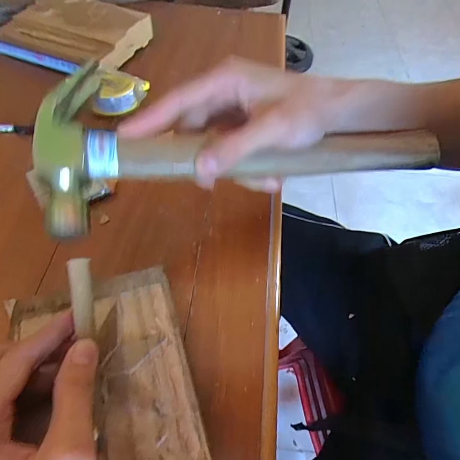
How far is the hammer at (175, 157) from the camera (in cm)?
23.5
